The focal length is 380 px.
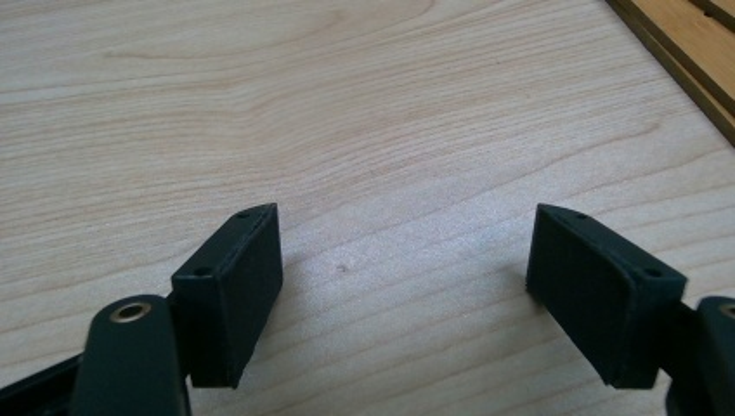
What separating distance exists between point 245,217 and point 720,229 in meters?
0.135

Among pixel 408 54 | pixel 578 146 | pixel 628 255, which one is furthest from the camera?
pixel 408 54

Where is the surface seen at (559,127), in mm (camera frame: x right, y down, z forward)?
(67, -28, 131)

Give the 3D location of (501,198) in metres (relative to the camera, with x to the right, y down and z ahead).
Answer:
(0.042, -0.003, 0.117)

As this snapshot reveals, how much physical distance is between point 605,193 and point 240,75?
0.444ft

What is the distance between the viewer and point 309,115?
134mm

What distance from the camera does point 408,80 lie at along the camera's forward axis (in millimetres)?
143

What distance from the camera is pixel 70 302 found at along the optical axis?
102 millimetres

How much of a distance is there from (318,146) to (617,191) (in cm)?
9.8

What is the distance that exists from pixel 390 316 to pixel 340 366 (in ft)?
0.059

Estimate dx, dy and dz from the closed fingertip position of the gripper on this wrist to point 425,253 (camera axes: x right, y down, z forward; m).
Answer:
(0.007, 0.006, -0.005)

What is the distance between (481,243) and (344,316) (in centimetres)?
4.5

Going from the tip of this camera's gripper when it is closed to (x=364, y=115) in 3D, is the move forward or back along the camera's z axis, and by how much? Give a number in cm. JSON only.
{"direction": "forward", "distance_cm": 2.1}

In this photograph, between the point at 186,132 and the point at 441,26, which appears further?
the point at 441,26

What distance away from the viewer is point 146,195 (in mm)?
119

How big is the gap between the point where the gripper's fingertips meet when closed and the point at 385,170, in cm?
2.2

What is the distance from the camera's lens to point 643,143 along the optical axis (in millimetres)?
128

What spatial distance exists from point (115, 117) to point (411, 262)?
0.117 m

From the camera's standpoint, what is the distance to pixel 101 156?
0.413 ft

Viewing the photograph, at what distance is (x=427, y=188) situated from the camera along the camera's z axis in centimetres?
11.9

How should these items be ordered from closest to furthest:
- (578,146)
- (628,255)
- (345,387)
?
(628,255), (345,387), (578,146)

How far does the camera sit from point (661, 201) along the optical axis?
11.6 centimetres

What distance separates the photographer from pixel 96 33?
6.18 inches

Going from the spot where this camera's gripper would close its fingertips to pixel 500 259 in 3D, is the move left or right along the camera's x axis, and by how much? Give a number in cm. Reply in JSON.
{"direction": "right", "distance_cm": 2.8}

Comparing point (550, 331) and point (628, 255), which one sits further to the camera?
point (550, 331)

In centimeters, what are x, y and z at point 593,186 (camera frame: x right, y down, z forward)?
(7.2, -0.7, 11.9)

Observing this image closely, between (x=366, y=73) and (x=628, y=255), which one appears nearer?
(x=628, y=255)
